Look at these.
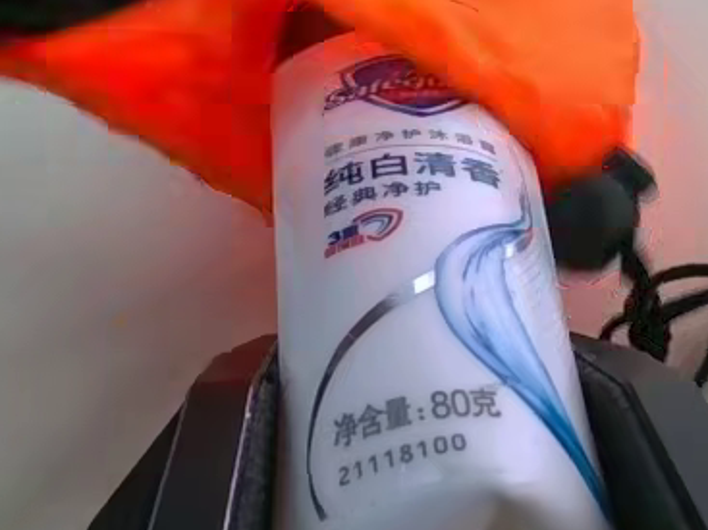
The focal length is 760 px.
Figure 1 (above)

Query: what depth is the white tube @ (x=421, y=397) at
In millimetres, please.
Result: about 65 mm
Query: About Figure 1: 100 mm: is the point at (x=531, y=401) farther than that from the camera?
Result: no
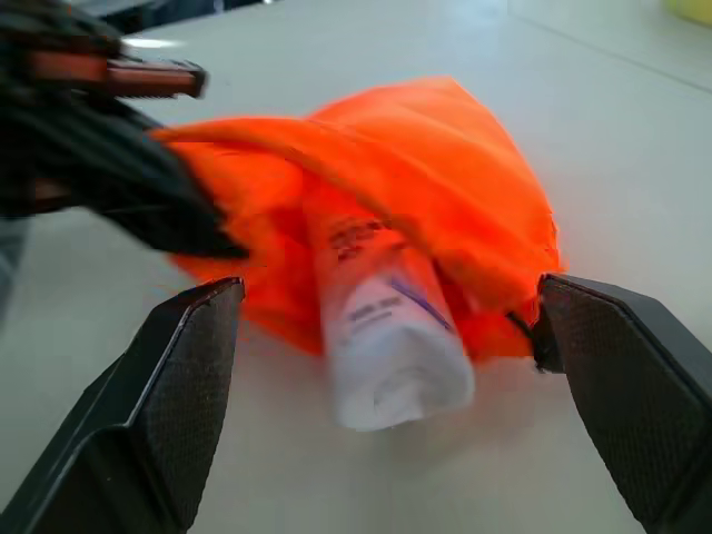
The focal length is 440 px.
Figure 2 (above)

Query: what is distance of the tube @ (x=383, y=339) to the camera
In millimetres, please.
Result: about 109 mm
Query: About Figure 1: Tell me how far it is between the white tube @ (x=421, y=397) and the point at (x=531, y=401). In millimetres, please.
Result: about 10 mm
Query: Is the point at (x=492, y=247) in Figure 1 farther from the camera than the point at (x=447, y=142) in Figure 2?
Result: no
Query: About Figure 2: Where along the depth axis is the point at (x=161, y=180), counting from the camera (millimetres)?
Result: about 119 mm
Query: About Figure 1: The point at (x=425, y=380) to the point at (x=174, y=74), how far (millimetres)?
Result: about 75 mm
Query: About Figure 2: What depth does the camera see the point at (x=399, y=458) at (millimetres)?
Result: about 125 mm
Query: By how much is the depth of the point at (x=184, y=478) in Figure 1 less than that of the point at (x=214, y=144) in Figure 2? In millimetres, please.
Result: 65 mm
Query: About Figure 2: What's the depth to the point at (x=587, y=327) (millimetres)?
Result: about 81 mm
